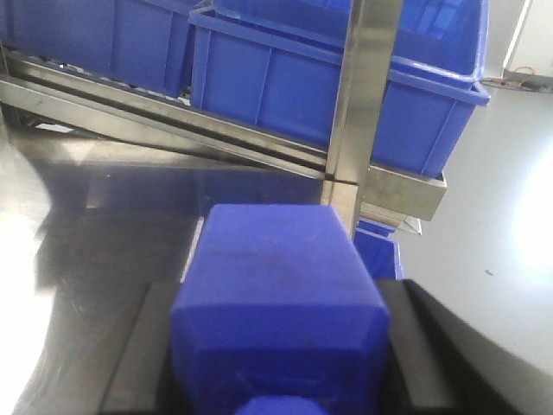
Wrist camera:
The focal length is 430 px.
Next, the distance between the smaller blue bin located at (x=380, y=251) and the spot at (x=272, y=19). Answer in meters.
0.657
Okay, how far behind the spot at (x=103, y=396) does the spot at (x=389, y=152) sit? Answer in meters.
0.611
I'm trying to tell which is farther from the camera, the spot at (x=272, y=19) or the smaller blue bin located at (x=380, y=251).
smaller blue bin located at (x=380, y=251)
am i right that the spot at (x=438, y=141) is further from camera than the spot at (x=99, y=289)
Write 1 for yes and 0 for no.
1
